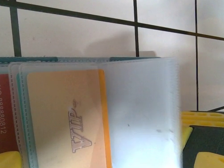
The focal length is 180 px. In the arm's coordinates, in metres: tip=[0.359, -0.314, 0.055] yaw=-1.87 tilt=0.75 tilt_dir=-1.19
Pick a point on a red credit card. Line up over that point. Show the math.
Red credit card: at (2, 117)
Where the gripper would land: (86, 148)
Offset right in the picture: about -0.047 m
Offset up in the picture: about 0.023 m
Picture right, in the arm's axes = (cos(yaw), sin(yaw)) = (cos(-1.87), sin(-1.87)) = (-0.295, -0.956)
Picture up, in the arm's axes = (-sin(yaw), cos(yaw)) = (0.956, -0.295)
Move = offset right * picture right + offset up * picture up = -0.047 * (-0.295, -0.956) + 0.023 * (0.956, -0.295) = (0.036, 0.038) m
Target = tip + move = (0.359, -0.314) + (0.036, 0.038) = (0.395, -0.276) m
Distance to move = sqrt(0.036^2 + 0.038^2) = 0.052 m
Lined up before moving (within 0.02 m)? 0.052 >= 0.02, so no
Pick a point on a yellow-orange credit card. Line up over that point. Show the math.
Yellow-orange credit card: at (67, 130)
Where the gripper would land: (86, 148)
Offset right in the picture: about -0.014 m
Offset up in the picture: about 0.014 m
Picture right, in the arm's axes = (cos(yaw), sin(yaw)) = (cos(-1.87), sin(-1.87)) = (-0.295, -0.956)
Picture up, in the arm's axes = (-sin(yaw), cos(yaw)) = (0.956, -0.295)
Move = offset right * picture right + offset up * picture up = -0.014 * (-0.295, -0.956) + 0.014 * (0.956, -0.295) = (0.018, 0.009) m
Target = tip + move = (0.359, -0.314) + (0.018, 0.009) = (0.377, -0.305) m
Distance to move = sqrt(0.018^2 + 0.009^2) = 0.02012 m
Lined up before moving (within 0.02 m)? 0.02012 >= 0.02, so no
